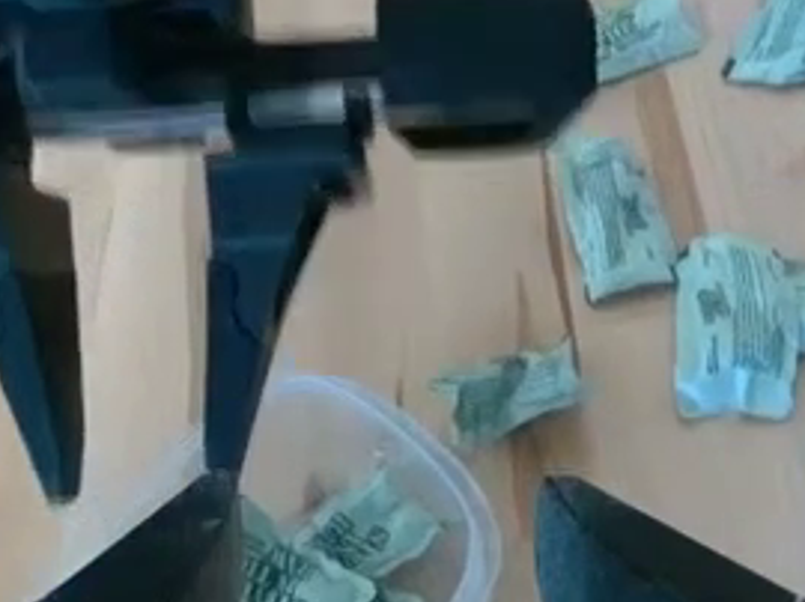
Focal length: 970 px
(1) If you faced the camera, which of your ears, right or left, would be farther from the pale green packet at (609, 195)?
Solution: right
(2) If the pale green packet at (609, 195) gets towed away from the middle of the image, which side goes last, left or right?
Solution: left
